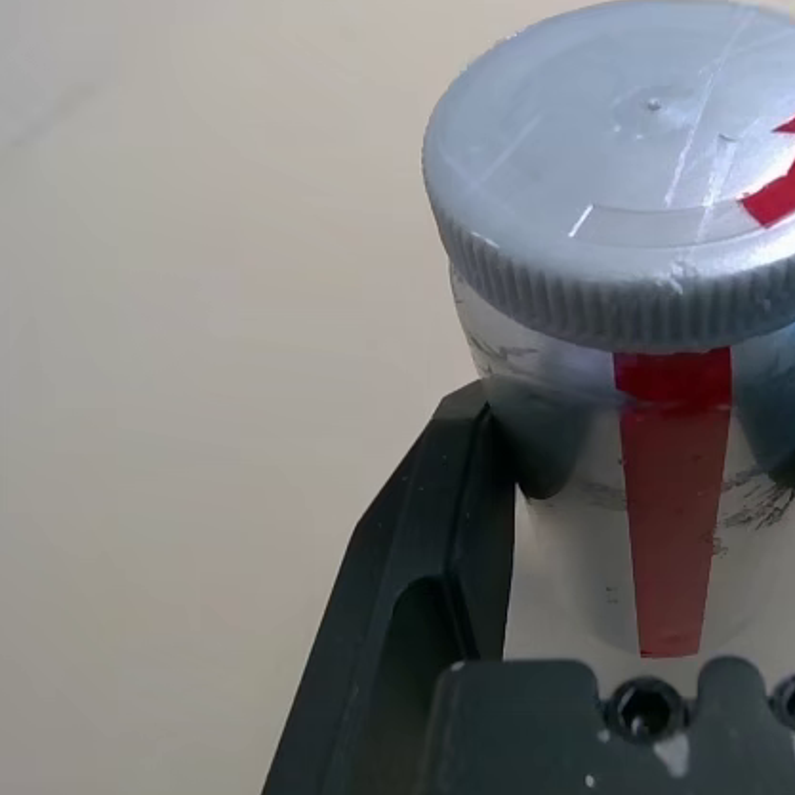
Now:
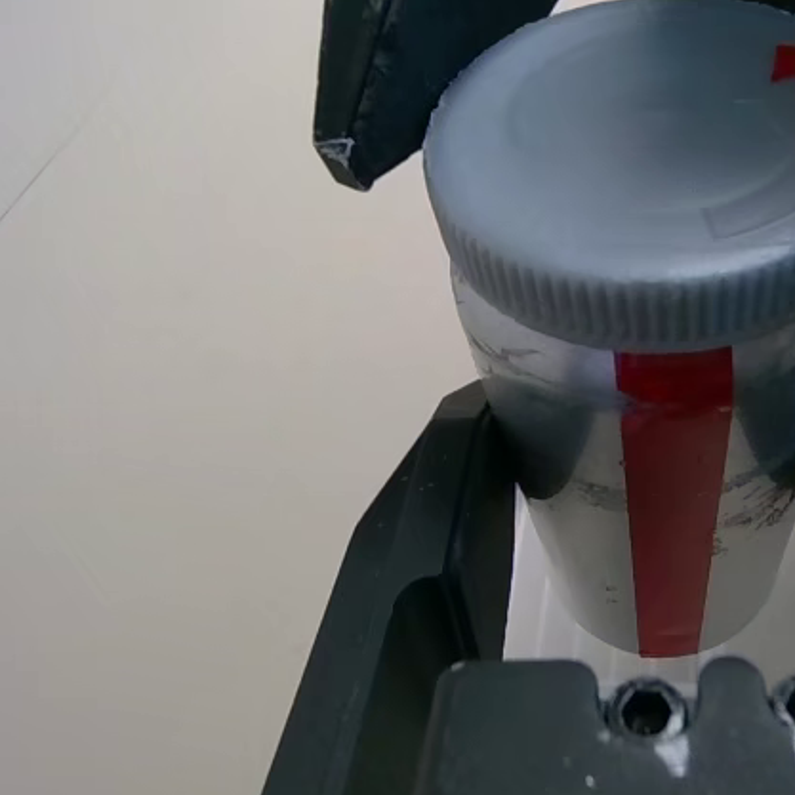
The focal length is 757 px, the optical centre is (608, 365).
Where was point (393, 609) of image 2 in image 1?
on the gripper
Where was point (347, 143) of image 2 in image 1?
moved
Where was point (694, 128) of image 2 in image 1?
moved
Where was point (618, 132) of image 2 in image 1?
moved
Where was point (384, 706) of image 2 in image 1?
on the gripper
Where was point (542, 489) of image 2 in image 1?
on the gripper
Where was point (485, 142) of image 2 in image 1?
moved
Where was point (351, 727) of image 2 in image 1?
on the gripper
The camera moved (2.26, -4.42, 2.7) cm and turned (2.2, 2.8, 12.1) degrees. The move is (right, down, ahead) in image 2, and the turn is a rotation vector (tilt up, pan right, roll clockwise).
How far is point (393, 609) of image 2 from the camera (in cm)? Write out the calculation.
Match in image 1: it moves with the camera, so can't triangulate
Estimated depth ≈ 7.6 cm
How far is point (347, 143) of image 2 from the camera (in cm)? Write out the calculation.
Match in image 1: it moved, so can't triangulate
Estimated depth ≈ 7.6 cm
